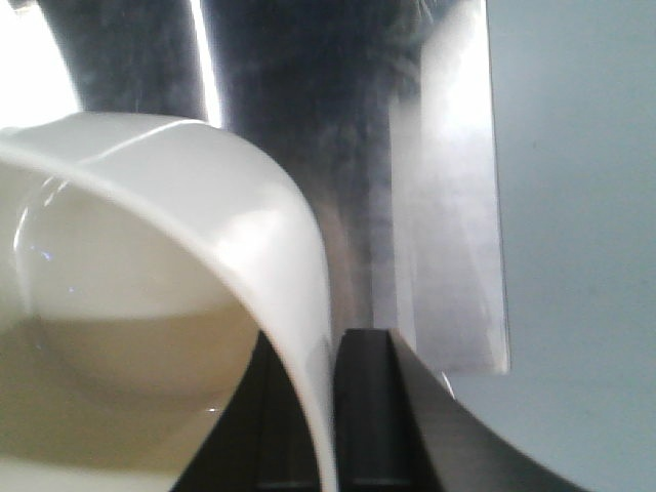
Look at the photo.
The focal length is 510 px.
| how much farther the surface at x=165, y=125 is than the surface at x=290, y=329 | 0.03 m. |
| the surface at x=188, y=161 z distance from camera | 0.10 m. |
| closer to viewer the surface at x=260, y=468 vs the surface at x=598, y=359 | The surface at x=260, y=468. |
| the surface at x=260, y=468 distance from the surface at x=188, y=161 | 0.05 m. |
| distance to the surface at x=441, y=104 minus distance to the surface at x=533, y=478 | 0.21 m. |
